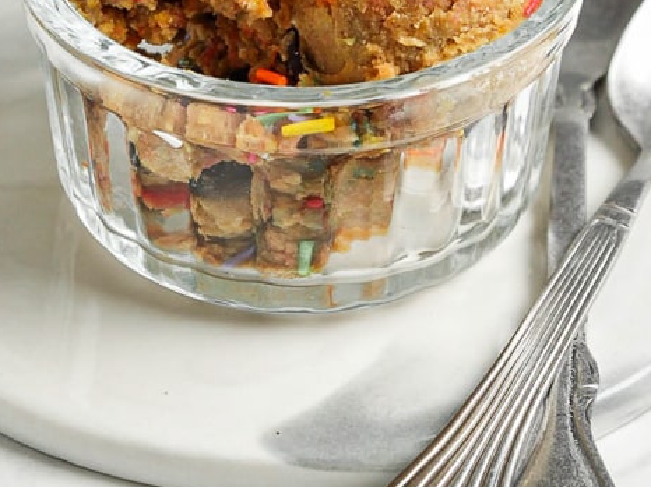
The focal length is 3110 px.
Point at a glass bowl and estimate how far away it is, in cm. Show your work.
Pixel: (303, 148)
Opposite edges: (60, 168), (546, 129)
Size in pixels = √((546 - 60)² + (168 - 129)²) = 488 px
Real size ≈ 7.8 cm
Distance from the camera = focal length · real size / size in pixels = 3110 · 7.8 / 488 = 49.7 cm
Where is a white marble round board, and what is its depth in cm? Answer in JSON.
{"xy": [185, 359], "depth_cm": 49.9}
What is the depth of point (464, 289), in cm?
51.3
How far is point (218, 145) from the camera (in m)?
0.485
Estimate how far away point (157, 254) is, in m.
0.508
